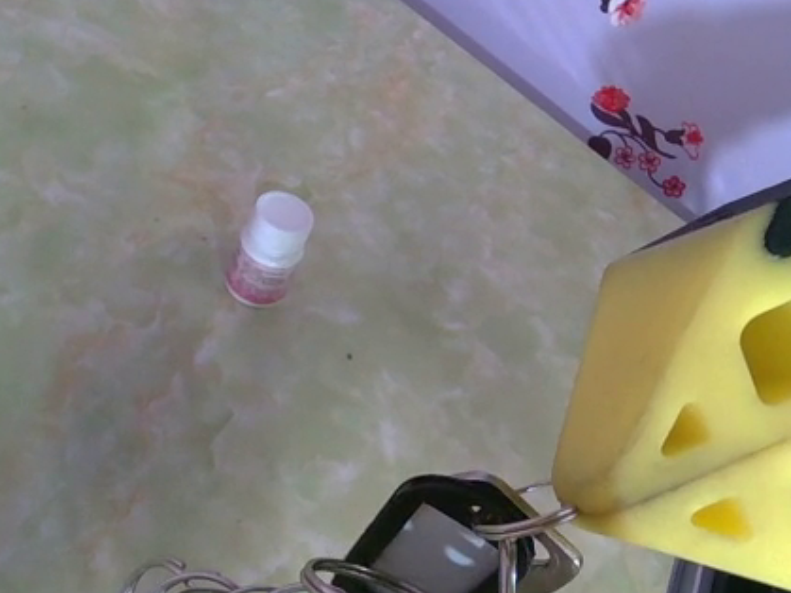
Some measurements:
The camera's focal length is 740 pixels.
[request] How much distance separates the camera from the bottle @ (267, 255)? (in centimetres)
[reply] roughly 32.5 cm
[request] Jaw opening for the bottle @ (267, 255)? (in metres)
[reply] roughly 0.026 m
